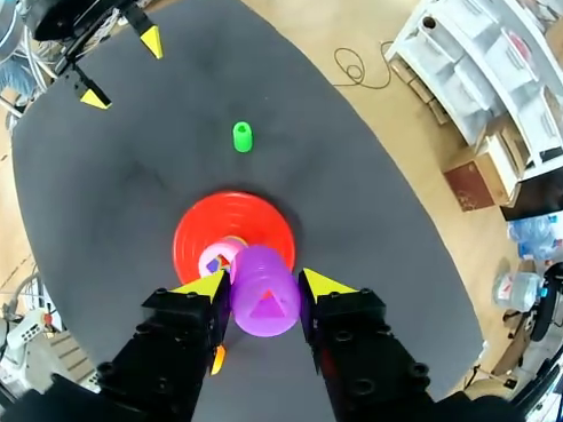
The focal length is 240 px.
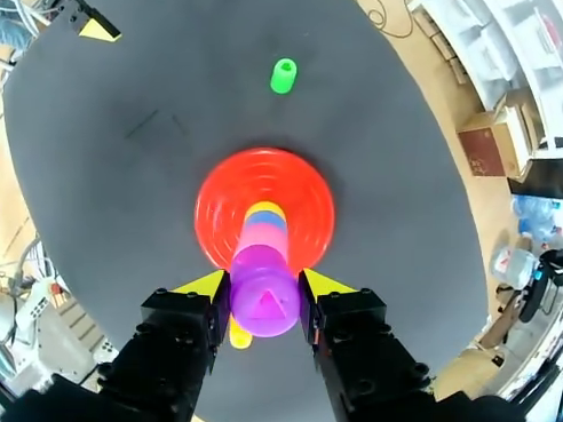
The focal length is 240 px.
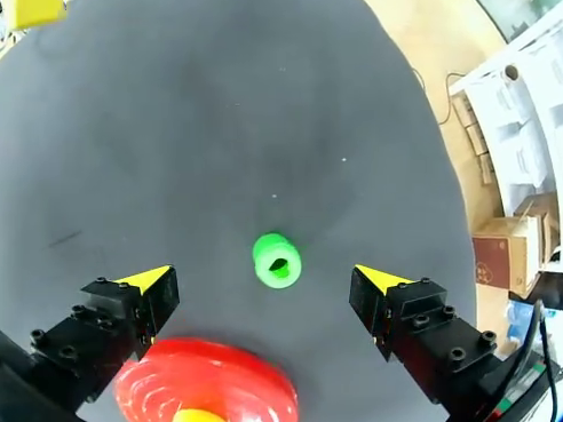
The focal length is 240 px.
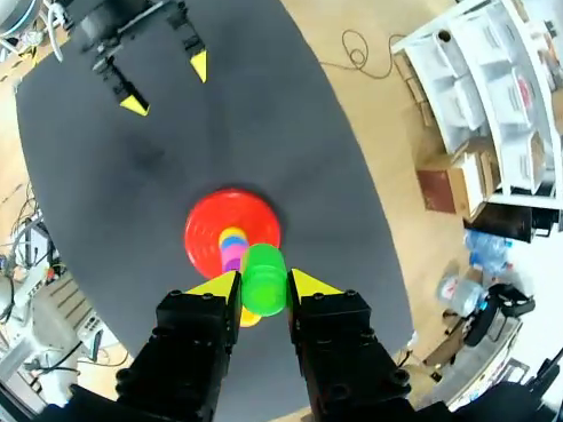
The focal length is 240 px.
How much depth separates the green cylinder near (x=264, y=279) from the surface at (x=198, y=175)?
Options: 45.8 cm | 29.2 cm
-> 29.2 cm
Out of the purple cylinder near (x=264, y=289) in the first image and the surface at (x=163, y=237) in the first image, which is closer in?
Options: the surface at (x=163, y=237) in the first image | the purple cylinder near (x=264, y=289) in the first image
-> the purple cylinder near (x=264, y=289) in the first image
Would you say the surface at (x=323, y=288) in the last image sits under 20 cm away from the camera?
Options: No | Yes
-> Yes
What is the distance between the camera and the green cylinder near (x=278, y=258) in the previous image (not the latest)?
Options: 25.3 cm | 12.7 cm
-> 12.7 cm
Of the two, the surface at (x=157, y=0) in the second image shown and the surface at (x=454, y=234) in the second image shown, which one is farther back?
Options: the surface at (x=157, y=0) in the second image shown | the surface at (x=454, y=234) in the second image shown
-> the surface at (x=454, y=234) in the second image shown
